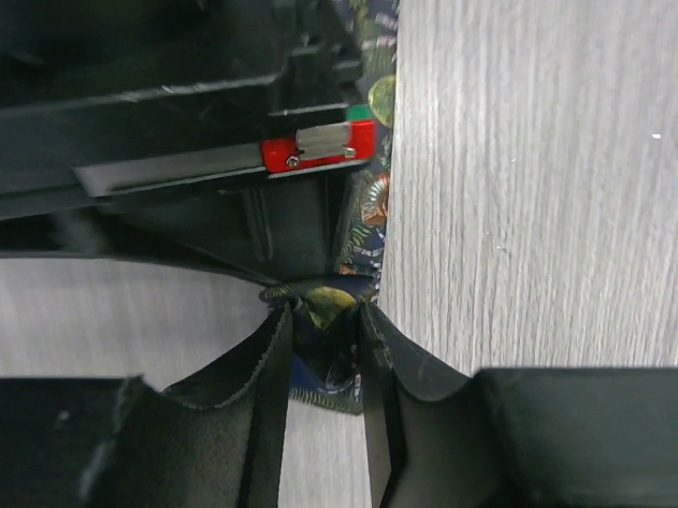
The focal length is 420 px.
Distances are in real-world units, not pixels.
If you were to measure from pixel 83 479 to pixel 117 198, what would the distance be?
0.05 meters

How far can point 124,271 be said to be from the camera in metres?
0.16

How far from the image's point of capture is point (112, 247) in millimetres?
97

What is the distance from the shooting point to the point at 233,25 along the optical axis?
0.217 feet

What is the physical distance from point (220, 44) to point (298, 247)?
73mm

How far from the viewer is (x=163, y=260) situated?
10.9 cm

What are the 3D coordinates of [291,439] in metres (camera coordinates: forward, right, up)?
(0.186, -0.021, -0.083)

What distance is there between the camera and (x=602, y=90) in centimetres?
15.8

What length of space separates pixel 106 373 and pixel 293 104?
0.15 m

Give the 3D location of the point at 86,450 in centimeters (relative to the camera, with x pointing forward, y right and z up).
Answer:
(3.0, -1.8, -1.4)

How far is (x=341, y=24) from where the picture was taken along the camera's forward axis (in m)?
0.08

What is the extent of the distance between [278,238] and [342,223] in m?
0.02

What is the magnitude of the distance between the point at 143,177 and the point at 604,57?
6.56 inches

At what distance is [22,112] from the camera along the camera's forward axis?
5.3cm

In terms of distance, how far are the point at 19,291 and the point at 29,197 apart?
0.11 meters

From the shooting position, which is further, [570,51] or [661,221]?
[661,221]

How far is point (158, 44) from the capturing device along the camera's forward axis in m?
0.06

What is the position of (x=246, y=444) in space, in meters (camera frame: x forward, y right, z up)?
(0.061, -0.013, -0.028)

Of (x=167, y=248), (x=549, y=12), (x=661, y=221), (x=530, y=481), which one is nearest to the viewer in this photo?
(x=530, y=481)

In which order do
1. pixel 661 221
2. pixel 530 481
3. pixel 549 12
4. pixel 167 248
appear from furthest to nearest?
pixel 661 221, pixel 549 12, pixel 167 248, pixel 530 481

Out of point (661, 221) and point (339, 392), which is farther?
point (661, 221)

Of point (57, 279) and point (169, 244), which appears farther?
point (57, 279)

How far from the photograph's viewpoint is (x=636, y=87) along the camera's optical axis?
15.8 cm
